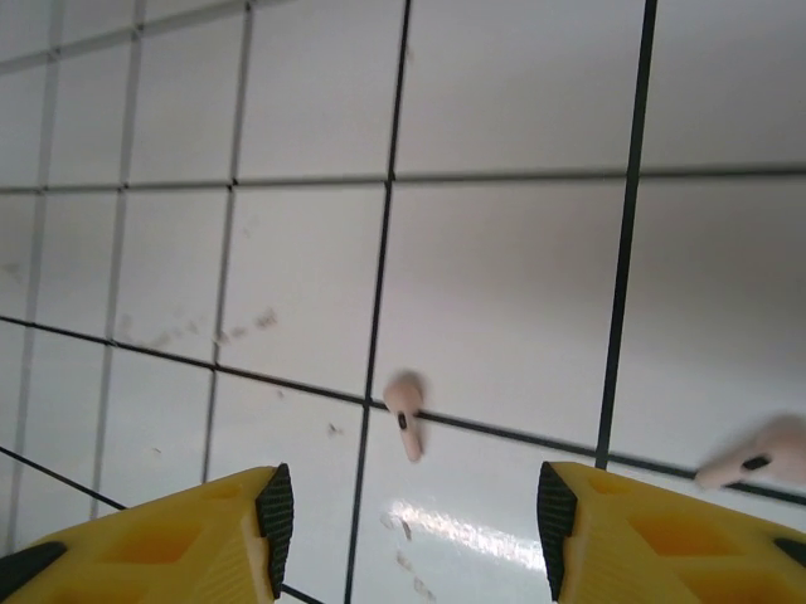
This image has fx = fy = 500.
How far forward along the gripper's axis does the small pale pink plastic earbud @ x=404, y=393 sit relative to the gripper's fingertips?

4.2 in

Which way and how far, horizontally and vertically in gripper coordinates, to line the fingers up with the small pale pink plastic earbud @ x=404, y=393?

left by 0.1 in, then down by 2.2 in

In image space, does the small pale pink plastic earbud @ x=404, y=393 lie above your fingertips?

yes

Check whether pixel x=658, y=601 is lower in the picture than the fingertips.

yes

